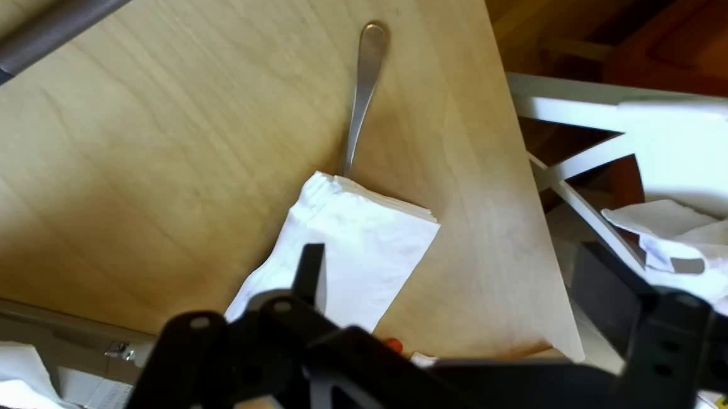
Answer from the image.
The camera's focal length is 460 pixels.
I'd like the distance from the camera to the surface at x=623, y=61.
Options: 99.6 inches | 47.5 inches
47.5 inches

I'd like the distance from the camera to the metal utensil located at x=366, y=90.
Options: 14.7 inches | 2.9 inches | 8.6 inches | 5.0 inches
14.7 inches

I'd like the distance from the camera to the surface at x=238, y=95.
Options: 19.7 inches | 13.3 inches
13.3 inches

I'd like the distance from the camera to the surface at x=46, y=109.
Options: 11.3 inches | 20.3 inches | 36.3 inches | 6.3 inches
11.3 inches

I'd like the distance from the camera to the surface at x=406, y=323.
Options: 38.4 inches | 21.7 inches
21.7 inches

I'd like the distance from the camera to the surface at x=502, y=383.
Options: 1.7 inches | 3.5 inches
3.5 inches

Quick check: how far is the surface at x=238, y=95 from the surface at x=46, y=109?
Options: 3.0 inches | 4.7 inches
4.7 inches

